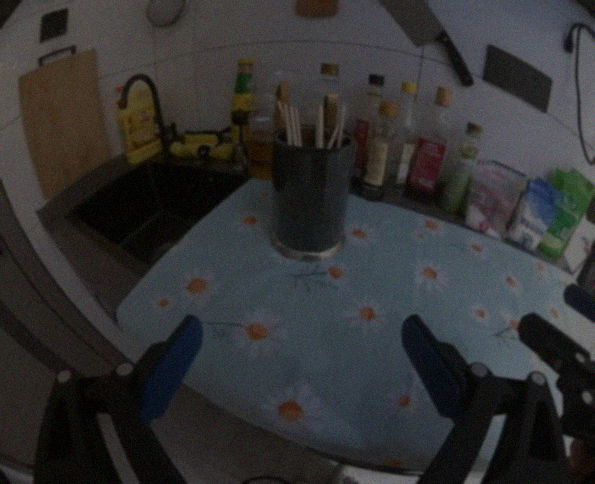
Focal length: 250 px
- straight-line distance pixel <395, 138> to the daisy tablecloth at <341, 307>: 34.1 centimetres
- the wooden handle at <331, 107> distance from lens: 39.4 centimetres
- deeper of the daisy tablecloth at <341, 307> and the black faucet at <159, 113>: the black faucet
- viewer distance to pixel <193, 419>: 77.5 centimetres
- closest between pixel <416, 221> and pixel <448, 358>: pixel <448, 358>
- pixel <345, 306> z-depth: 29.7 centimetres
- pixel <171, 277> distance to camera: 31.8 centimetres
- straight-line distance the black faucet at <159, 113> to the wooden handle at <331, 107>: 50.3 centimetres
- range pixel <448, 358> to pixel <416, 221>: 42.0 centimetres
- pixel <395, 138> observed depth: 42.8 centimetres
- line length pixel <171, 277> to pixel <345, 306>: 24.1 centimetres
